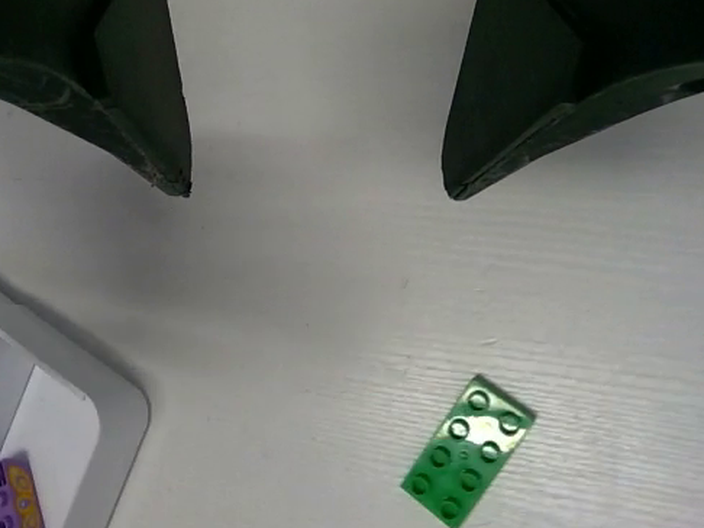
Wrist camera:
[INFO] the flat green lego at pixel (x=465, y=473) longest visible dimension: 2.5 inches
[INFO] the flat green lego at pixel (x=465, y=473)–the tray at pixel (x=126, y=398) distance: 7.6 inches
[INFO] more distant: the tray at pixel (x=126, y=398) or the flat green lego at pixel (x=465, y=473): The tray
